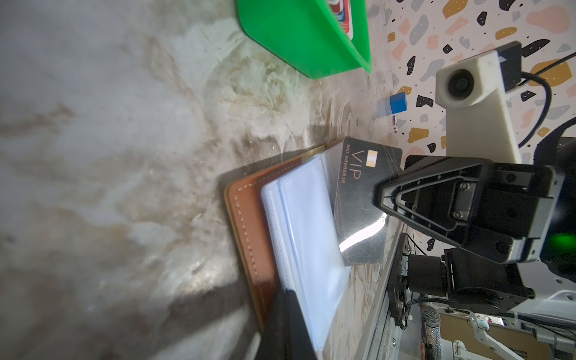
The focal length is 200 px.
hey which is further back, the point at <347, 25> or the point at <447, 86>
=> The point at <447, 86>
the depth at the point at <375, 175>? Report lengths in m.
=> 0.149 meters
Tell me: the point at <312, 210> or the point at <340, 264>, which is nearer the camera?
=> The point at <312, 210>
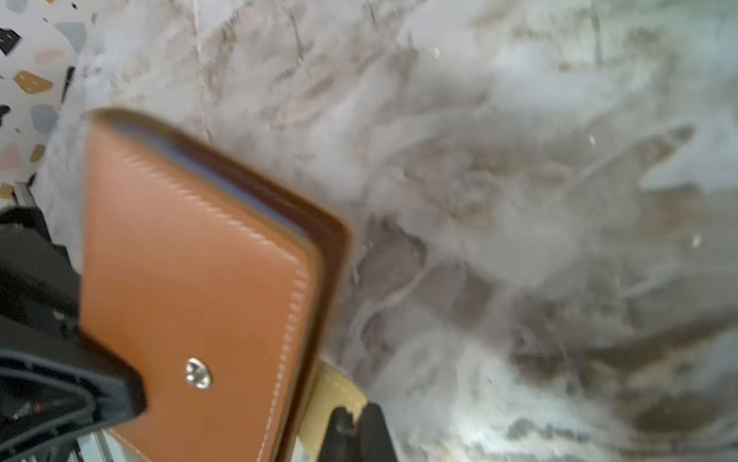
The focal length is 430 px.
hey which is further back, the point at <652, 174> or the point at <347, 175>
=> The point at <347, 175>
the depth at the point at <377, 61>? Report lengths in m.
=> 0.205 meters
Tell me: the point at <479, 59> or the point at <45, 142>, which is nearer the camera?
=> The point at <479, 59>
